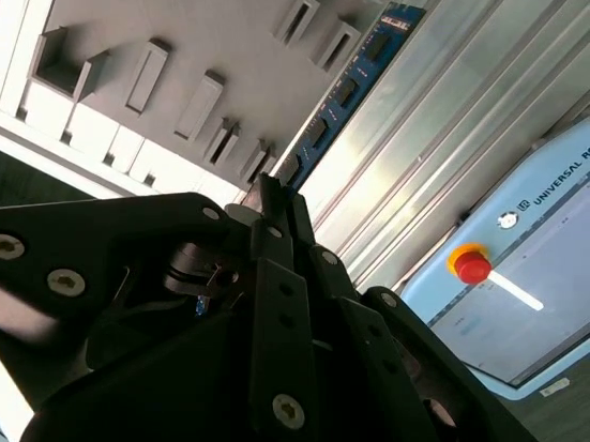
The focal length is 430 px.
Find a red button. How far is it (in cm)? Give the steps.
Location: (472, 267)
Edges: (460, 256), (484, 280)
Span in pixels = √((484 − 460)² + (280 − 256)²) = 34 px
Physical span ≈ 3.0 cm
Depth = focal length × physical span ÷ span in pixels = 430 × 3.0 ÷ 34 = 37.9 cm
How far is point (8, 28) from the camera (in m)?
0.321
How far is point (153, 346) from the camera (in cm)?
7.5
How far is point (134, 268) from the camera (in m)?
0.102
